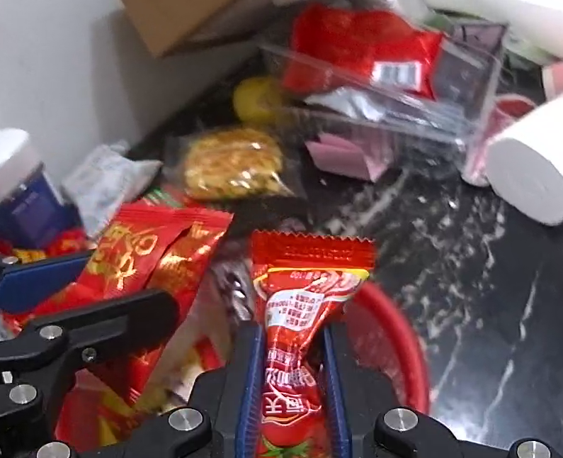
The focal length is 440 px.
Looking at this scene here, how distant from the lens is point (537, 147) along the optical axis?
26.3 cm

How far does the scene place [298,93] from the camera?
0.37 metres

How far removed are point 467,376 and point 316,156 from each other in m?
0.21

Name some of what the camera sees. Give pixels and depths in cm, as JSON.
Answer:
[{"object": "red-and-orange snack packet", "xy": [295, 339], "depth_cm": 11.3}, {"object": "basket", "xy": [394, 339], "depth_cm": 18.9}]

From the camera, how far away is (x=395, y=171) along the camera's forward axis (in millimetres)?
358

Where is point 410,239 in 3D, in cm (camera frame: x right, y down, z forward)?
(9.2, 0.8, 30.2)

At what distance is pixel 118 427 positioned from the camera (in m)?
0.18

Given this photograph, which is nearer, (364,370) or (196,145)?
(364,370)

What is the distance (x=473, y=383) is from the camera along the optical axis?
0.22 metres

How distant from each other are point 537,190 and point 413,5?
249mm

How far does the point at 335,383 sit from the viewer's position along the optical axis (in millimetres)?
93

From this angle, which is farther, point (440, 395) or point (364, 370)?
point (440, 395)

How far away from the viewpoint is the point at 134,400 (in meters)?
0.14

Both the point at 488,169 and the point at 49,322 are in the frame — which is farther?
the point at 488,169

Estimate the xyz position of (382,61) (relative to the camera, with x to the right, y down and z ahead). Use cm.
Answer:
(8.7, -14.5, 35.2)

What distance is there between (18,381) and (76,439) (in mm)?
122

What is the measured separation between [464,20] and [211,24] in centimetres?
26.5

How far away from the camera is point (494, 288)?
259 mm
